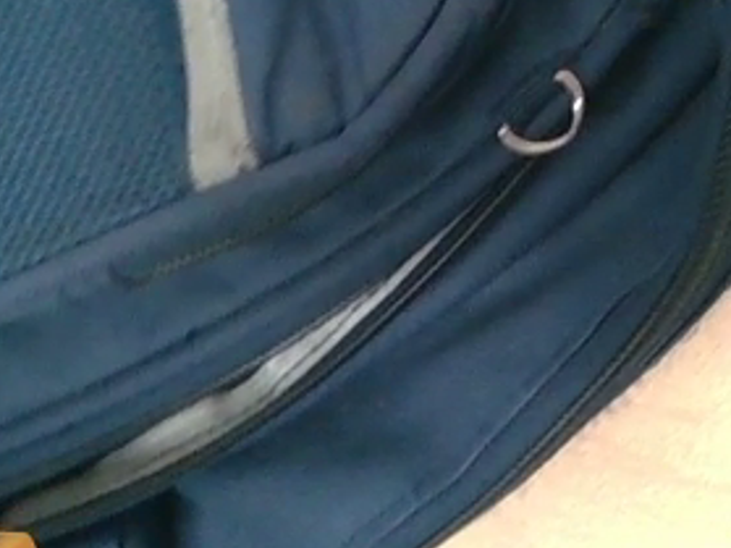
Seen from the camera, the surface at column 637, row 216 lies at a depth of 14.7 cm.
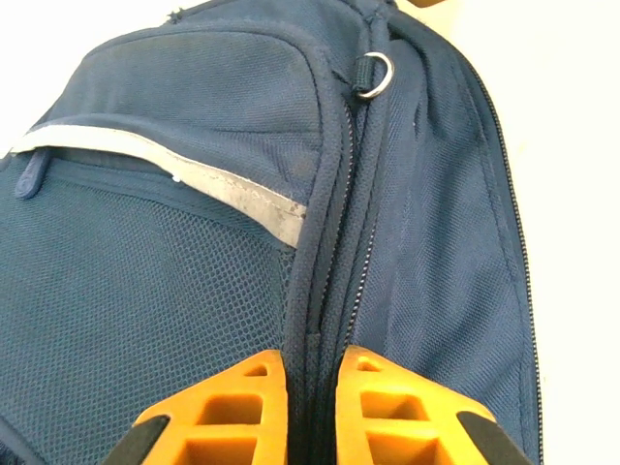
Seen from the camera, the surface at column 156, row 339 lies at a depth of 12.0 cm.
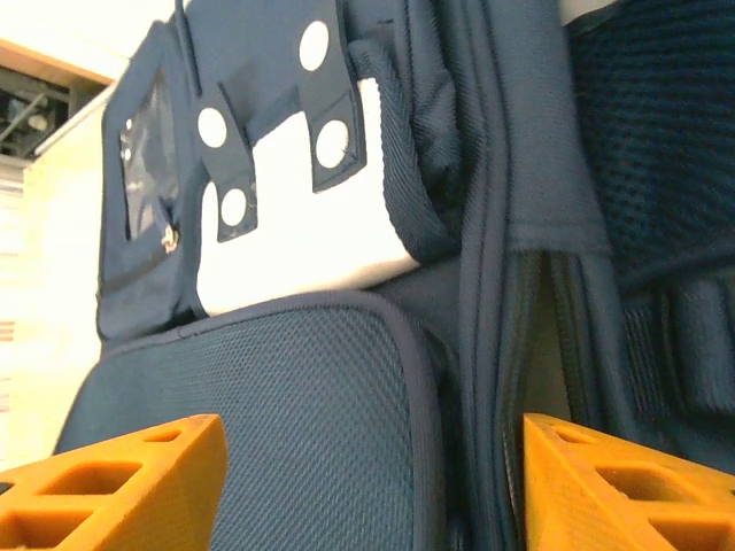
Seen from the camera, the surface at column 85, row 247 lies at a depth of 48.9 cm.
